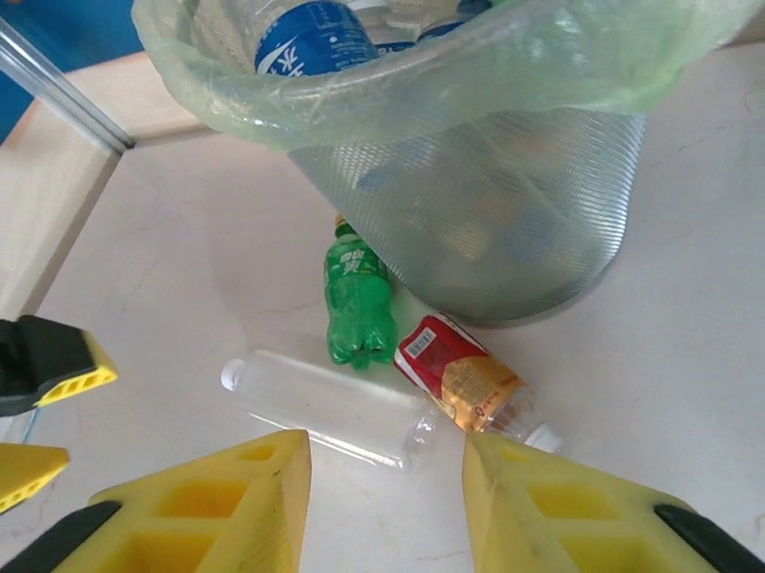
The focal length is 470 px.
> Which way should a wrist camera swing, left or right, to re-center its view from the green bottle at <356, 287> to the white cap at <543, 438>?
right
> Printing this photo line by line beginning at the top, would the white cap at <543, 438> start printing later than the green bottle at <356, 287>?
yes
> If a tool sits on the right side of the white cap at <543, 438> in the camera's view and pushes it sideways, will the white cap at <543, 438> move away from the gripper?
no
